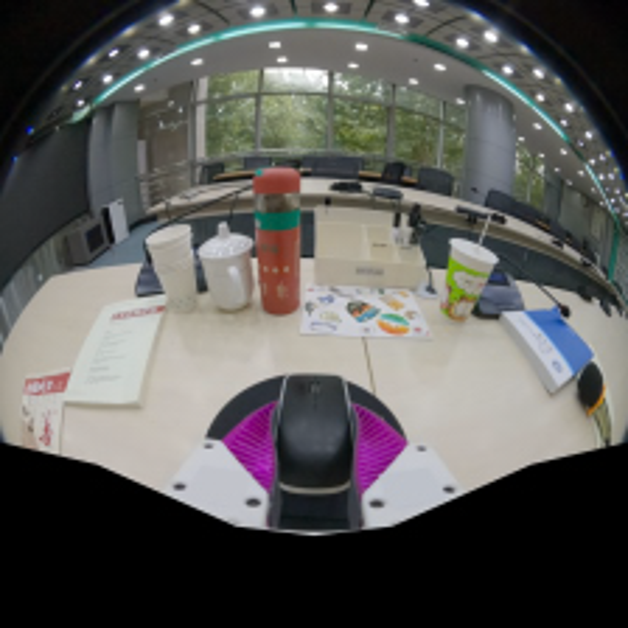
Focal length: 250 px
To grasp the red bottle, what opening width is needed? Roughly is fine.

Roughly 6 centimeters.

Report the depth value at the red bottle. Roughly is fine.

It's about 28 centimeters away.

